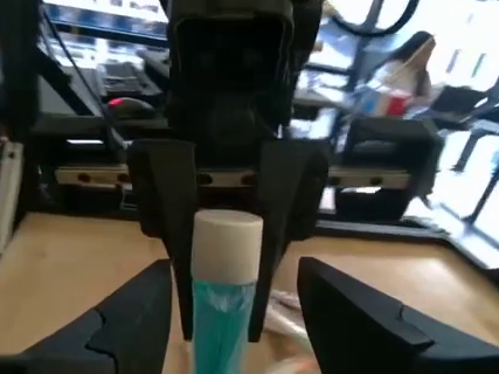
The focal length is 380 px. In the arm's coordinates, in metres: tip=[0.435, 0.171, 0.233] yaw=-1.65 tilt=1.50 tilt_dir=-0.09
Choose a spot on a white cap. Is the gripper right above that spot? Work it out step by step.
White cap: at (227, 234)
Spot straight below the gripper: (236, 301)
Offset right in the image ≈ -0.005 m
Offset up in the image ≈ 0.007 m
Image right, in the arm's axes = (cos(yaw), sin(yaw)) = (cos(-1.65), sin(-1.65)) = (-0.079, -0.997)
Image up, in the arm's axes = (-sin(yaw), cos(yaw)) = (0.997, -0.079)
Move = offset right × image right + offset up × image up = -0.005 × (-0.079, -0.997) + 0.007 × (0.997, -0.079) = (0.007, 0.004) m
Target = tip + move = (0.435, 0.171) + (0.007, 0.004) = (0.442, 0.175) m
Distance to move = √(0.007² + 0.004²) = 0.008 m
Lined up (within 0.02 m)? 0.008 < 0.02, so yes
